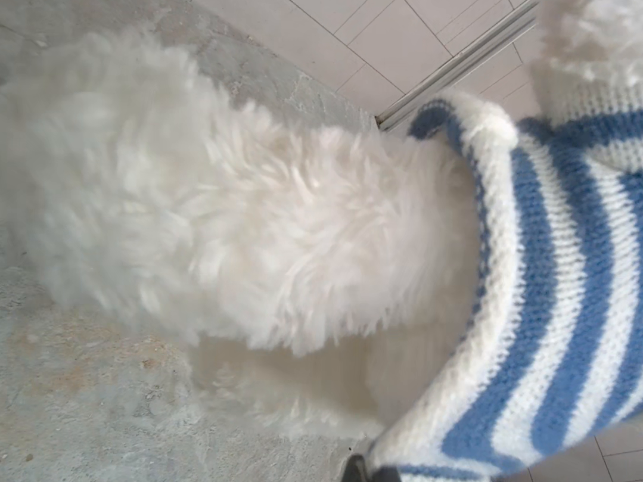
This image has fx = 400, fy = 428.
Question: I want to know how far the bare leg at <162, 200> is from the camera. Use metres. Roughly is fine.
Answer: 0.09

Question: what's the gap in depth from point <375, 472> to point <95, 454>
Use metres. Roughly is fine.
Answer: 0.21

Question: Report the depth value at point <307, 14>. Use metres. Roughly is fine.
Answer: 0.65

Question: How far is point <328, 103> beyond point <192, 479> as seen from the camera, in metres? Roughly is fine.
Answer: 0.41

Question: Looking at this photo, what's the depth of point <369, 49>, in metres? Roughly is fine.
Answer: 0.73

